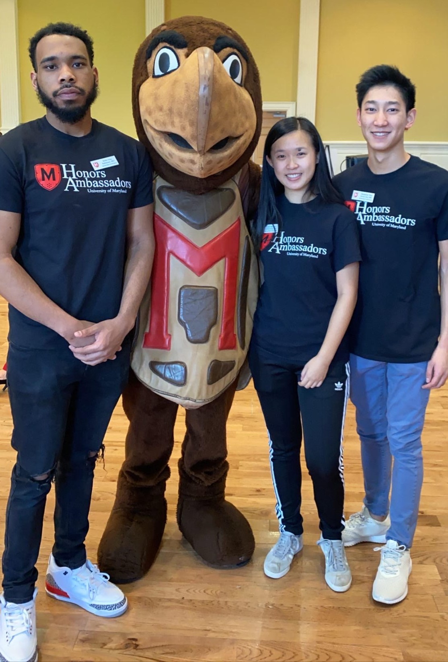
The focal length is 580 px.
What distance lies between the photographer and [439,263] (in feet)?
5.03

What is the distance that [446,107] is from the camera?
6523 millimetres

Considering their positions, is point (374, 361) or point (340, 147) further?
point (340, 147)

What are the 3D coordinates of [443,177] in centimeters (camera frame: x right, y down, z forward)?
(54, -38, 144)

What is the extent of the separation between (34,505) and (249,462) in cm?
116

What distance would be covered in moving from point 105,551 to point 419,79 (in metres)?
6.39

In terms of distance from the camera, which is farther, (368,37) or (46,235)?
(368,37)

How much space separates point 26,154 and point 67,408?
1.87 feet

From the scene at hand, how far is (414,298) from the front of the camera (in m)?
1.49

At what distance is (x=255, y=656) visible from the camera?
54.7 inches

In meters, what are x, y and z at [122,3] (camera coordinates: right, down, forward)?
(-1.13, -3.66, 6.50)

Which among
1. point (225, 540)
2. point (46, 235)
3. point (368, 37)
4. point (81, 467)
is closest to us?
point (46, 235)

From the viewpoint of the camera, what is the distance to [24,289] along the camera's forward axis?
1233 mm

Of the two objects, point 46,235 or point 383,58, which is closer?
point 46,235

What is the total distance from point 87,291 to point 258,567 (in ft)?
3.23

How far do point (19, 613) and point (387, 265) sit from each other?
122 cm

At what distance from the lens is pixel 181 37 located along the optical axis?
4.77ft

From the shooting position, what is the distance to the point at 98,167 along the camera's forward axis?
4.21 ft

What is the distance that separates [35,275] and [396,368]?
3.05 ft

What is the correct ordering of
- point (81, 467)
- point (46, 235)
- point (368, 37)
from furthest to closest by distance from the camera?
point (368, 37) → point (81, 467) → point (46, 235)

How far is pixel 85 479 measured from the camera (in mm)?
1482

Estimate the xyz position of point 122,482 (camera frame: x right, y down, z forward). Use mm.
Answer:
(-317, 472, 1811)

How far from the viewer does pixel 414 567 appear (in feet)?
5.65
